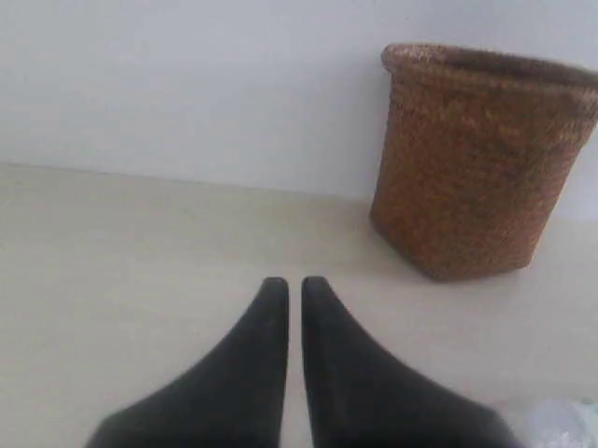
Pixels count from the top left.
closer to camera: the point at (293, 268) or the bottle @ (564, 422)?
It's the bottle @ (564, 422).

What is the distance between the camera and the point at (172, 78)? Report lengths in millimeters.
It's about 603 millimeters away.

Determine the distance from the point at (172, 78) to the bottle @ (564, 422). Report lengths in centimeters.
approx 55.8 centimeters

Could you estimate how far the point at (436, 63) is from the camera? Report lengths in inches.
Roughly 24.4 inches.

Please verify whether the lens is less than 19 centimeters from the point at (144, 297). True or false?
False

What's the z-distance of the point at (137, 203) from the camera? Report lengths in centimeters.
Roughly 58.1 centimeters from the viewpoint.

